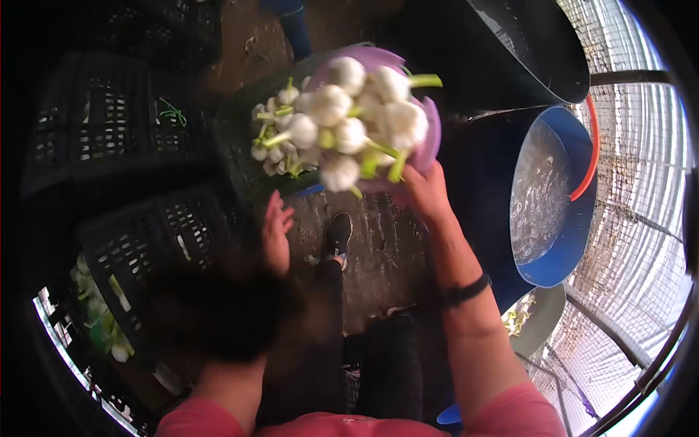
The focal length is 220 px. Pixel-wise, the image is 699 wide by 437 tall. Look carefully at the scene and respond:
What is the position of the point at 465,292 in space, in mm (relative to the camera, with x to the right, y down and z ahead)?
(152, 96, 286)

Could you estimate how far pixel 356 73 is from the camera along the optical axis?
250 mm

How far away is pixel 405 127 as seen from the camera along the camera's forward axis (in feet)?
0.826

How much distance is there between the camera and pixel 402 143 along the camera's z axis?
265mm

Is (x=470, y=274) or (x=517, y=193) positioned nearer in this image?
(x=470, y=274)

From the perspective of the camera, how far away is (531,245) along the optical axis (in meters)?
0.665

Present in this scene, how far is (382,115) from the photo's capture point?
0.861ft

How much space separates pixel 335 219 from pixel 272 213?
0.462 meters

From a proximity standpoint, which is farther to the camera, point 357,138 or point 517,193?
point 517,193

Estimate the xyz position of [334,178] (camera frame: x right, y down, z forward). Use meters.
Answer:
(-0.036, -0.066, 0.311)

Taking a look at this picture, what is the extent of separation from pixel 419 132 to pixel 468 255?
0.186 m

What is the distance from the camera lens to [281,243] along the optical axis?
38.0 centimetres

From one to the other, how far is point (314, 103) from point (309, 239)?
0.652 meters

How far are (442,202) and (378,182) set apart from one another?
116 mm

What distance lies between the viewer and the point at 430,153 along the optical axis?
0.957ft

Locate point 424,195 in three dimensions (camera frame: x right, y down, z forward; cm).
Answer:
(9.3, -4.3, 31.2)

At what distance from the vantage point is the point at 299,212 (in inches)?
32.74

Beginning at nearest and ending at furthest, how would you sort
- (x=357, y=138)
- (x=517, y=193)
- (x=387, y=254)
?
(x=357, y=138) < (x=517, y=193) < (x=387, y=254)

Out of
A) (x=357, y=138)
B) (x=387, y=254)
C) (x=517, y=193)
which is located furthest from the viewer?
(x=387, y=254)

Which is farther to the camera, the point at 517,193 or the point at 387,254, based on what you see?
the point at 387,254

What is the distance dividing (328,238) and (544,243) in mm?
875

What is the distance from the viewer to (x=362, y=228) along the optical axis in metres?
0.878

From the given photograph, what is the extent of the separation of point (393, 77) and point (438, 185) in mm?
167
